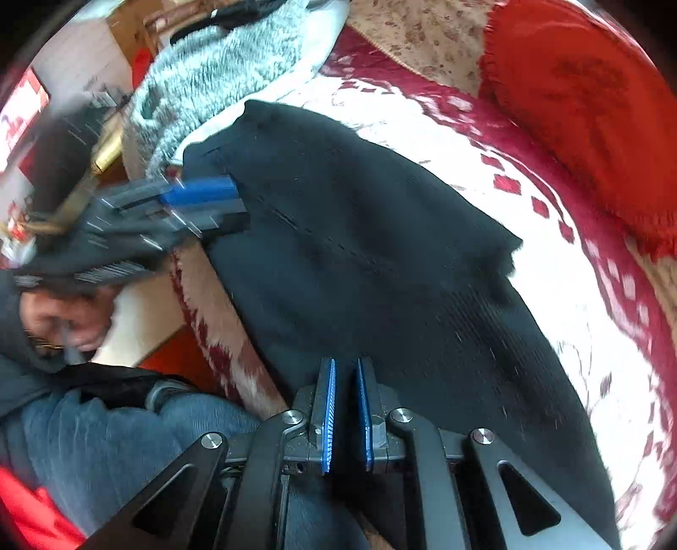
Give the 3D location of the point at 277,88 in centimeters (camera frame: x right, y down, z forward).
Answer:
(-10.3, -34.7, 31.7)

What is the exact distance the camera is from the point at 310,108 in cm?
29.0

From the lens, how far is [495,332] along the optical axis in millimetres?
133

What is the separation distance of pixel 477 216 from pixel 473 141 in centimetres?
14.6

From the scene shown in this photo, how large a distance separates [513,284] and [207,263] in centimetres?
25.6

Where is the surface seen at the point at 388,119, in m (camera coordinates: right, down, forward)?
(0.056, -0.211, 0.249)

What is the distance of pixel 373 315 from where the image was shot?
15.6cm

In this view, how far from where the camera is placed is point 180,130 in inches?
11.33

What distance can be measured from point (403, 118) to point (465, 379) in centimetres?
28.5

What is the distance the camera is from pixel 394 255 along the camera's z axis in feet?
0.530

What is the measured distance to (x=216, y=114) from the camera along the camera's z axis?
11.99 inches

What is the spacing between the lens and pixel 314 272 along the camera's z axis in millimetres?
173

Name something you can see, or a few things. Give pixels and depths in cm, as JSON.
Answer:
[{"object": "pants", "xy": [380, 253], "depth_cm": 16.4}]

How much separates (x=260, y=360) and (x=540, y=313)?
8.06 inches

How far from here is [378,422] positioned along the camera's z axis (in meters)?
0.080

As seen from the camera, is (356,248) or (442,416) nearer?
(442,416)

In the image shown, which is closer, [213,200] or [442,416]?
[442,416]

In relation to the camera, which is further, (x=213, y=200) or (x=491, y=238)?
(x=213, y=200)
